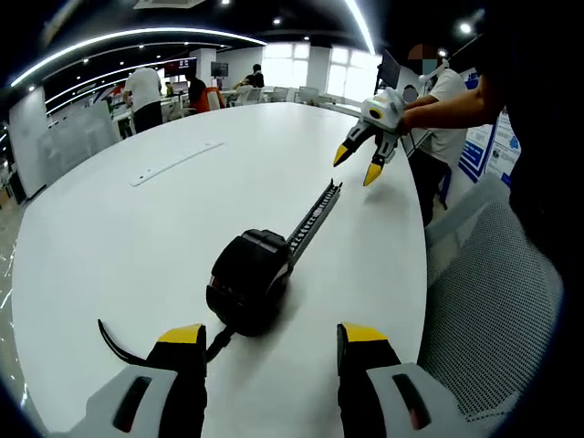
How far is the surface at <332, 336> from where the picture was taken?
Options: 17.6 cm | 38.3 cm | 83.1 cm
17.6 cm
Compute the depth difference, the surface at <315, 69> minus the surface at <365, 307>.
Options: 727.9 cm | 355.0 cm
355.0 cm
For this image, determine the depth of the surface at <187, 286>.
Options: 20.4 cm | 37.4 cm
20.4 cm
